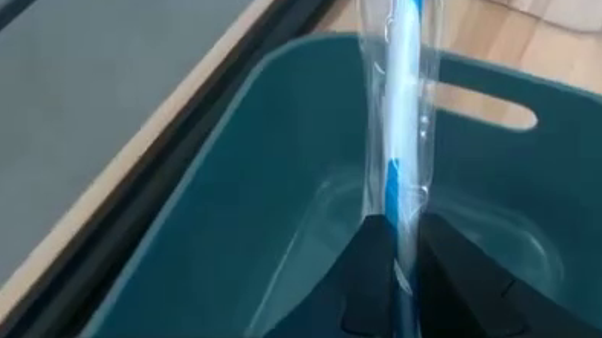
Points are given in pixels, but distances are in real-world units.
The distance separating the point at (x=126, y=13) and the point at (x=52, y=271) is roughly 55.8 inches.
From the look of it, the point at (x=347, y=311) is 2.5 inches from the camera.
From the viewpoint of this photo, the point at (x=126, y=13) is 58.5 inches away.
The distance from the camera to the point at (x=63, y=279) is 8.7 inches.
Of the two, the point at (x=121, y=286) and the point at (x=52, y=271), the farther is the point at (x=52, y=271).
